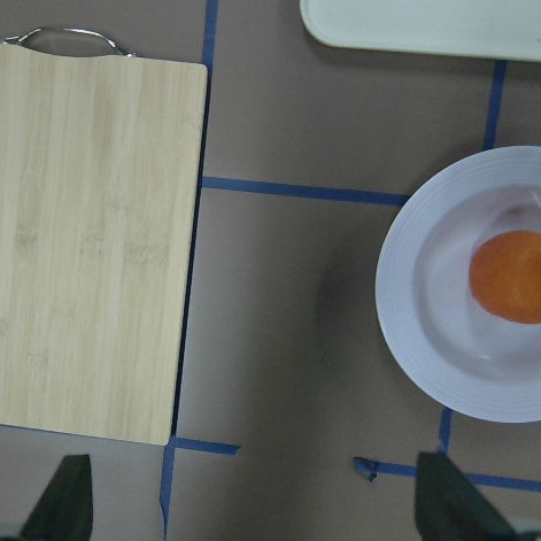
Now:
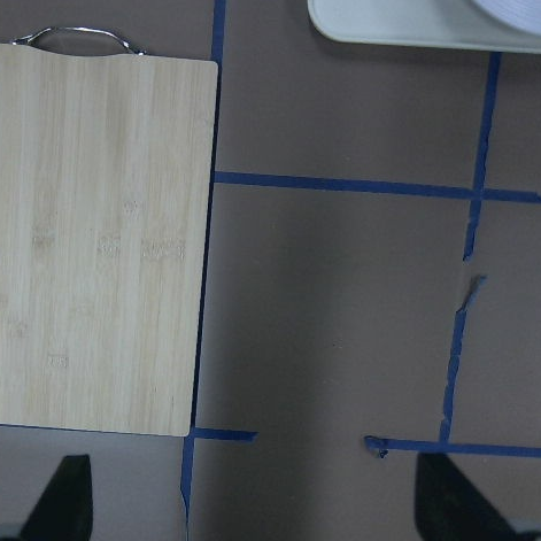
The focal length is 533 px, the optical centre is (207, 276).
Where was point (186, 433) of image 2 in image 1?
[165, 442]
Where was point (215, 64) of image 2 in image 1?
[204, 67]
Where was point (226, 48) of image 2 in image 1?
[217, 52]
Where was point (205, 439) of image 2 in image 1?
[185, 450]
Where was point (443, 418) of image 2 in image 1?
[439, 444]
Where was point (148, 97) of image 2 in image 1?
[136, 98]
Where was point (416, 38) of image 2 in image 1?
[416, 43]
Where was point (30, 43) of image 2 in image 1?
[21, 42]
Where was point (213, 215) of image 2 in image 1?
[198, 220]
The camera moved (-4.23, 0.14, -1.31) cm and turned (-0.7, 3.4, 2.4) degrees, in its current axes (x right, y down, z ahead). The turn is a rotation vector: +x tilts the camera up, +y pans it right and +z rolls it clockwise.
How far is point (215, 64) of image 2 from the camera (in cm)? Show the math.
In image 1: (204, 67)
Lens distortion: small
Without the rotation = (204, 67) rotated by (0.7, -3.4, -2.4) degrees = (163, 60)
Disparity in x = 163 − 215 = -52 px
Pixels from centre = 163 − 207 = -44 px
Depth = (focal length × move right − pixels from centre × move ahead) / disparity = (533 × (-4.23) − (-44) × (-1.31)) / (-52) = (-2254.59 − 57.64) / (-52) = -2312.23 / (-52) = 44.5 cm
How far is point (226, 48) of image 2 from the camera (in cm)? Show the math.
In image 1: (217, 52)
Lens distortion: small
Without the rotation = (217, 52) rotated by (0.7, -3.4, -2.4) degrees = (176, 44)
Disparity in x = 176 − 226 = -50 px
Pixels from centre = 176 − 207 = -31 px
Depth = (focal length × move right − pixels from centre × move ahead) / disparity = (533 × (-4.23) − (-31) × (-1.31)) / (-50) = (-2254.59 − 40.61) / (-50) = -2295.2 / (-50) = 45.9 cm
